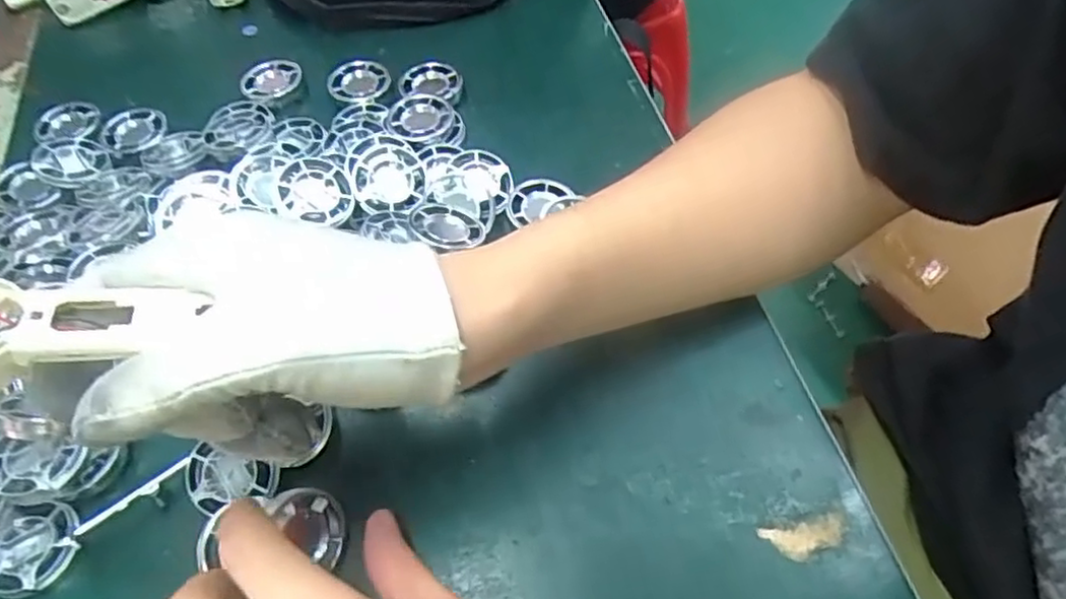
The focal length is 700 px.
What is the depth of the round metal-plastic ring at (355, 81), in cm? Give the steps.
Edge pixels: (326, 81), (391, 81)
True size ≈ 4.2 cm
Size in pixels = 391 − 326 = 65 px
Distance from the camera = focal length × true size ÷ size in pixels = 700 × 4.2 ÷ 65 = 45.2 cm
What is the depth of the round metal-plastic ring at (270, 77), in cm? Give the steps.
Edge pixels: (239, 85), (302, 73)
True size ≈ 4.1 cm
Size in pixels = √((302 − 239)² + (85 − 73)²) = 64 px
Distance from the camera = focal length × true size ÷ size in pixels = 700 × 4.1 ÷ 64 = 44.8 cm
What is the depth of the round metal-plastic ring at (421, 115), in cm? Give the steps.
Edge pixels: (386, 118), (455, 118)
True size ≈ 4.1 cm
Size in pixels = 455 − 386 = 69 px
Distance from the camera = focal length × true size ÷ size in pixels = 700 × 4.1 ÷ 69 = 41.6 cm
